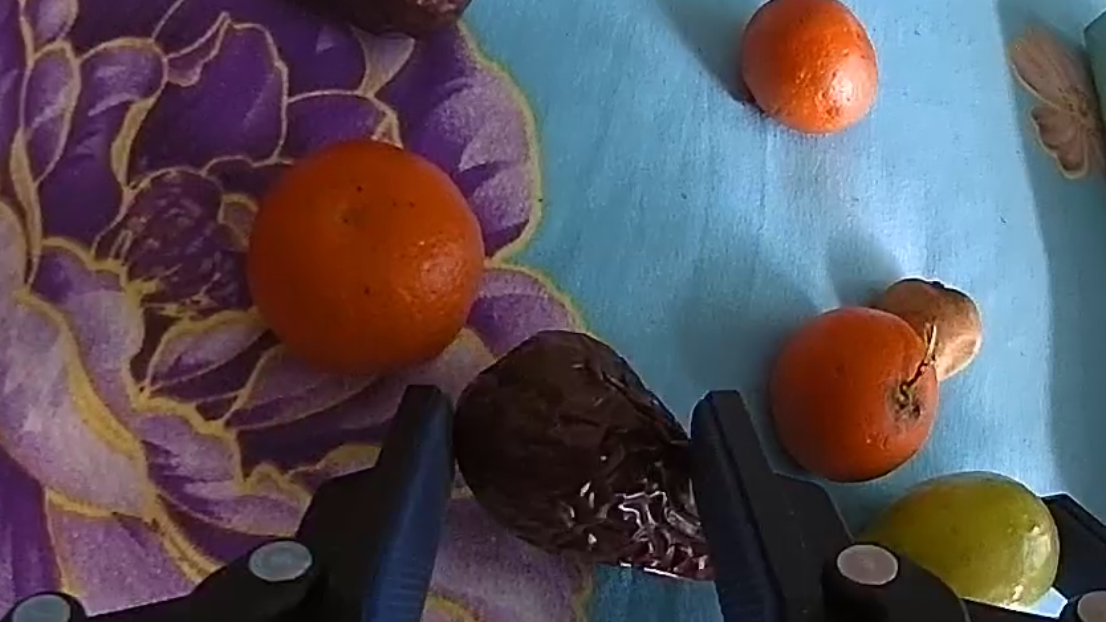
<question>How far back from the lens is the tangerine at <368, 244>? Give it in millimeters. Answer in a sentence.</question>
<answer>The depth at the tangerine at <368, 244> is 118 millimeters.</answer>
<question>I'd like to know the width of the wrinkled brown date at <566, 448>. Give it in millimeters. Answer in a sentence.</question>
<answer>The estimated width of the wrinkled brown date at <566, 448> is 29 millimeters.</answer>
<question>How wide should I open the fingers to get around the tangerine at <368, 244>? Give it in millimeters. Answer in a sentence.</question>
<answer>Measured across, the tangerine at <368, 244> comes to 37 millimeters.</answer>
<question>What's the camera depth reading for the wrinkled brown date at <566, 448>? Give it in millimeters. Answer in a sentence.</question>
<answer>The wrinkled brown date at <566, 448> sits 112 millimeters from the camera.</answer>
